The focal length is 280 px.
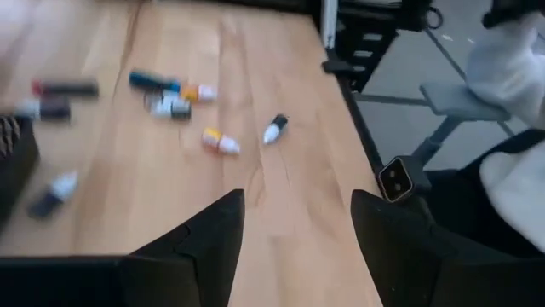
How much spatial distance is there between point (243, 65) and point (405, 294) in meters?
0.429

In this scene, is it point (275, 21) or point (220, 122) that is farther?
point (275, 21)

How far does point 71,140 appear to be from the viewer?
0.306 meters

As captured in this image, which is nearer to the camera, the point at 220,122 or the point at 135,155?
the point at 135,155

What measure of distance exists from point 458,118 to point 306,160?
472mm

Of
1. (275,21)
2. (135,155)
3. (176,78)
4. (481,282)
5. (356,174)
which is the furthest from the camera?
(275,21)

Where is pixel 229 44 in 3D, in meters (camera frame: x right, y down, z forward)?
(-0.078, -0.192, 0.473)

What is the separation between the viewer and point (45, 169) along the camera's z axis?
28.0 cm

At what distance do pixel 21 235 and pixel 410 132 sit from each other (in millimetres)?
1610

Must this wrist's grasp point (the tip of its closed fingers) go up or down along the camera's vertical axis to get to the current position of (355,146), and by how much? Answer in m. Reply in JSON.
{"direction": "up", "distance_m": 0.033}

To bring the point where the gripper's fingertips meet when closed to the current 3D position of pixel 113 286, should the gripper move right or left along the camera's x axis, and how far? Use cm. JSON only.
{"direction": "left", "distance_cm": 3.1}

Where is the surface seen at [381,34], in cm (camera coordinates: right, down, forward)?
(25.6, -29.0, 65.3)

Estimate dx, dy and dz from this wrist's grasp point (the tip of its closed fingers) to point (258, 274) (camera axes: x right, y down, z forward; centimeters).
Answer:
(-2.6, 9.4, 15.5)

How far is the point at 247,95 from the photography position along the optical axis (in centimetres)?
40.8

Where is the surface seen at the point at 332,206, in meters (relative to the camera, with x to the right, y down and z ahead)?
(0.068, 0.060, 0.327)

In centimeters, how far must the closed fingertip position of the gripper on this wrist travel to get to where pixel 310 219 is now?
21.0

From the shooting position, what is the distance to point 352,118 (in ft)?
1.406

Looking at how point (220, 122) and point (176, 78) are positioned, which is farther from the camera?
point (176, 78)

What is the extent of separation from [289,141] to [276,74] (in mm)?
141

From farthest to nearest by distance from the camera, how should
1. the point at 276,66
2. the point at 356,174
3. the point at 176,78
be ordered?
1. the point at 276,66
2. the point at 176,78
3. the point at 356,174

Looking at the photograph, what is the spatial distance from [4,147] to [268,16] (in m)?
0.478

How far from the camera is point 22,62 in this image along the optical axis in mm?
356

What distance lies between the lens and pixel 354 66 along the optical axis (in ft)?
2.325

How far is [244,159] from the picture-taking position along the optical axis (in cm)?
33.9

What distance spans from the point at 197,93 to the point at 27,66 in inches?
8.60

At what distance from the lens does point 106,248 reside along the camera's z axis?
0.249m

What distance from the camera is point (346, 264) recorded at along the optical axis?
0.288 m
